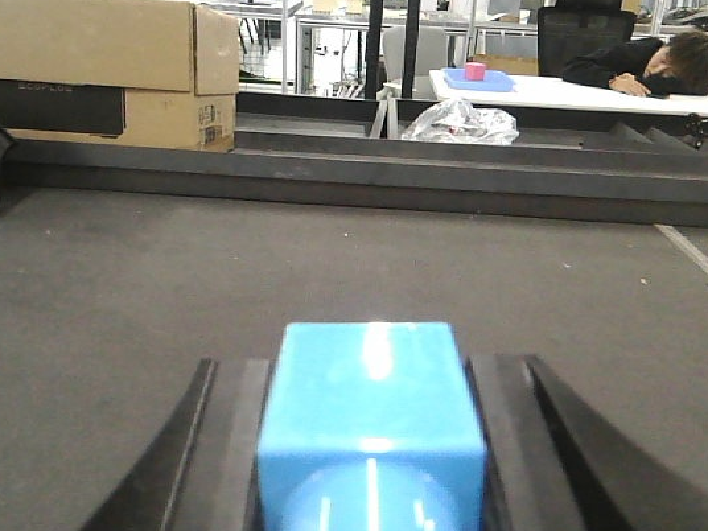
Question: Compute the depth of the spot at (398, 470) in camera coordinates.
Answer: Looks like 8.3 centimeters.

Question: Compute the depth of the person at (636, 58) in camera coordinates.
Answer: Looks like 221.2 centimeters.

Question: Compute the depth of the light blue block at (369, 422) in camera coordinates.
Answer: Looks like 8.9 centimeters.

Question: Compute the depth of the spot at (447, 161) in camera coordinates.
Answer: Looks like 119.3 centimeters.

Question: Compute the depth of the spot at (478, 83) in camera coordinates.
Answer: Looks like 213.5 centimeters.

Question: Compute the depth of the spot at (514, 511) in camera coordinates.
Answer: Looks like 8.0 centimeters.

